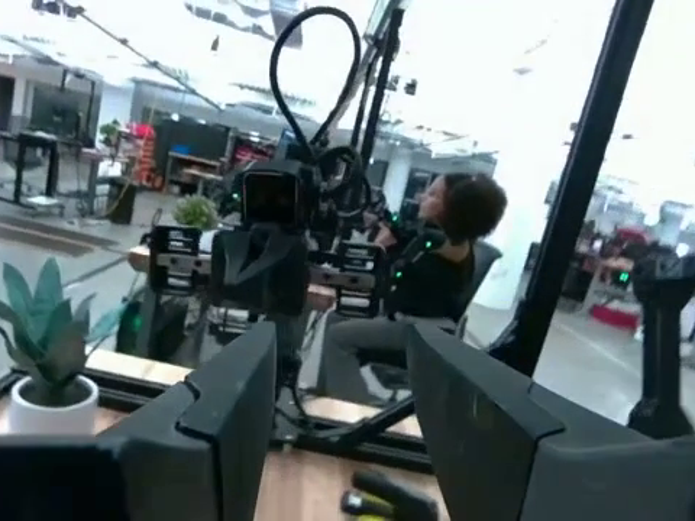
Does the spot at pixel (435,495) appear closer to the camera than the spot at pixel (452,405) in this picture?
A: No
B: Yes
A
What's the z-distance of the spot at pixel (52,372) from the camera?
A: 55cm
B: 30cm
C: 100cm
A
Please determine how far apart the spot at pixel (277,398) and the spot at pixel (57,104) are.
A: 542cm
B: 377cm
A
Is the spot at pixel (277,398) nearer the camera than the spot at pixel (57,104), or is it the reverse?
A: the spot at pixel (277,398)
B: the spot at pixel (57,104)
A
